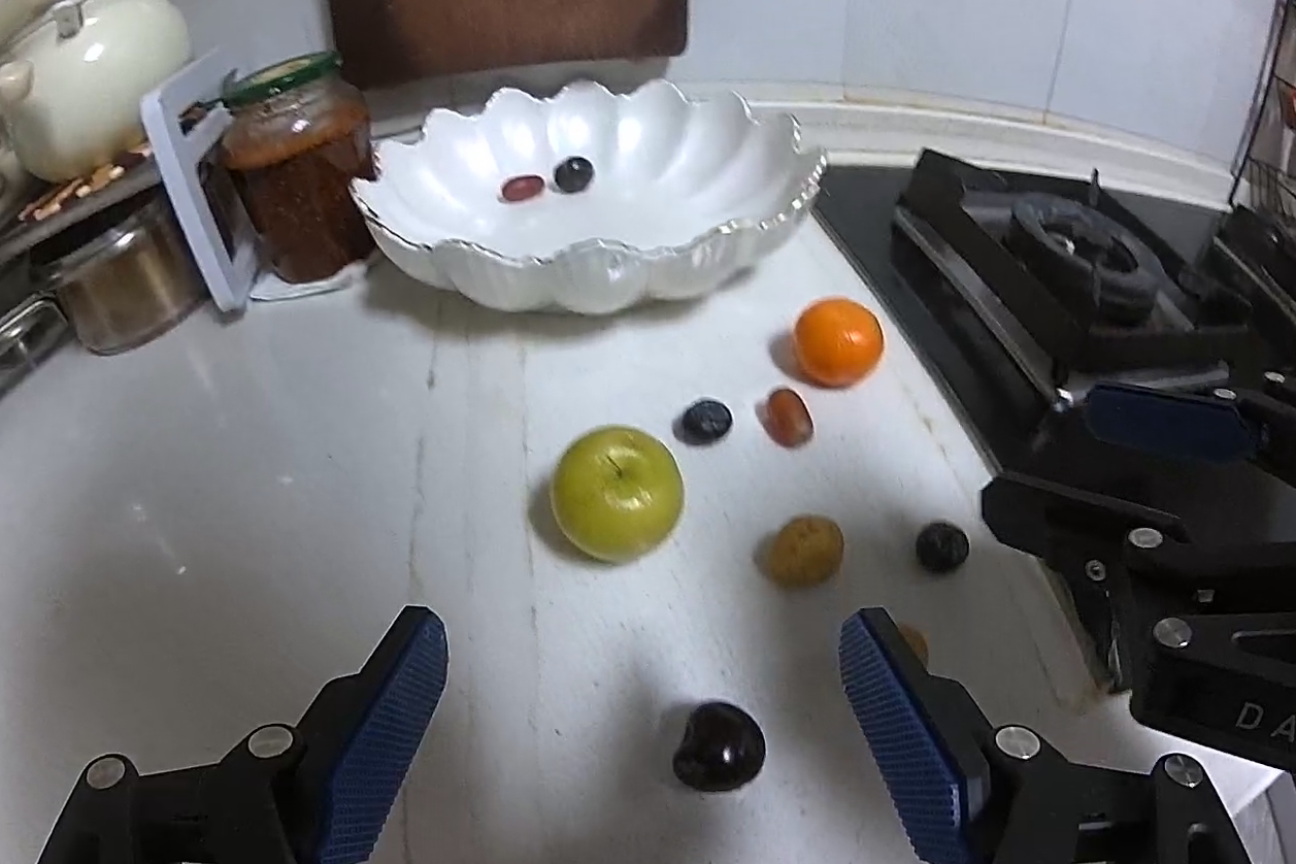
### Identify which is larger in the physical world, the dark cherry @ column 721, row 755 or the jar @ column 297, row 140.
the jar

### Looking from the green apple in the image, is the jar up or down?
up

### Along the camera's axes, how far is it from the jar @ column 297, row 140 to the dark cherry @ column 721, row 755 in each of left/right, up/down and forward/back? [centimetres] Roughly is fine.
23 centimeters to the right; 27 centimeters down; 14 centimeters back

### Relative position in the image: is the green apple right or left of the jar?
right

